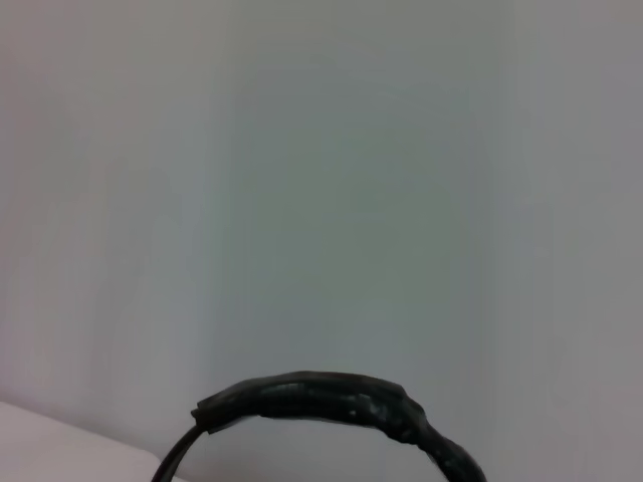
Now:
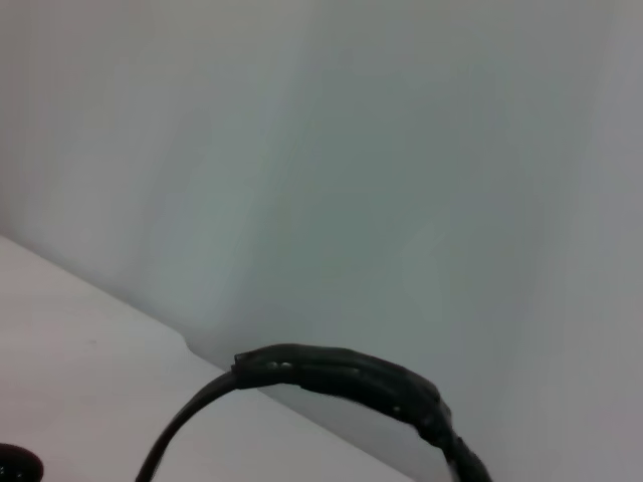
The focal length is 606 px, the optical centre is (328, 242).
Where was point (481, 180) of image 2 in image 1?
[415, 244]
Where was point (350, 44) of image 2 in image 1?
[262, 136]
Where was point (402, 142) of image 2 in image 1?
[332, 220]
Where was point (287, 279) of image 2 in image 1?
[251, 377]
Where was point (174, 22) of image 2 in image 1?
[87, 144]
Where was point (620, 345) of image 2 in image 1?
[584, 381]
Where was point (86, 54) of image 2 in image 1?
[7, 190]
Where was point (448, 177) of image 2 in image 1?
[384, 246]
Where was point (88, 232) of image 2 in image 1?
[42, 367]
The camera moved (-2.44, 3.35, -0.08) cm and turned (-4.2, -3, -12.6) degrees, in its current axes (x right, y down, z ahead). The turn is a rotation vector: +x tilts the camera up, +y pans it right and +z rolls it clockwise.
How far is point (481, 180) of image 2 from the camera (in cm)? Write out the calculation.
In image 1: (415, 244)
Lens distortion: small
Corrected for the turn = (415, 244) rotated by (4.2, 3, 12.6) degrees = (450, 222)
Disparity in y = 222 - 180 = 42 px
Pixels from centre = 222 - 242 = -20 px
Depth = (focal length * move down - pixels from centre * move ahead) / disparity = (606 * 3.35 - (-20) * (-0.08)) / 42 = (2030.1 - 1.6) / 42 = 2028.5 / 42 = 48.3 cm
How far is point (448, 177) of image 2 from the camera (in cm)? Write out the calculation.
In image 1: (384, 246)
Lens distortion: small
Corrected for the turn = (384, 246) rotated by (4.2, 3, 12.6) degrees = (419, 217)
Disparity in y = 217 - 177 = 40 px
Pixels from centre = 217 - 242 = -25 px
Depth = (focal length * move down - pixels from centre * move ahead) / disparity = (606 * 3.35 - (-25) * (-0.08)) / 40 = (2030.1 - 2) / 40 = 2028.1 / 40 = 50.7 cm
